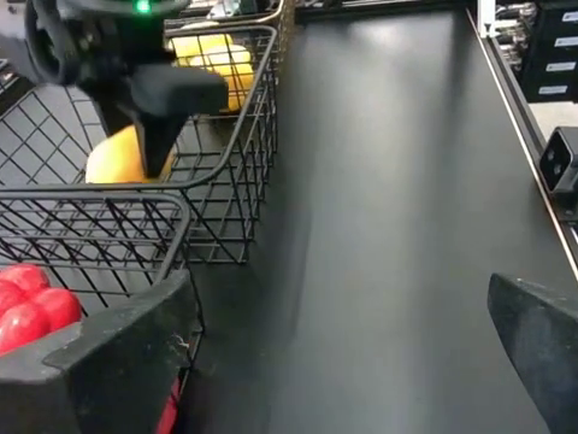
> What's nearer the camera in this picture, the surface at 444,127 or the surface at 141,342?
the surface at 141,342
> Find the distance between the surface at 495,350 and the camera. (in inches)
10.4 inches
> I need to know: is the surface at 572,291 over 27 inches from the camera? Yes or no?
no
> Depth reading at the surface at 411,101 (inches)?
18.6 inches
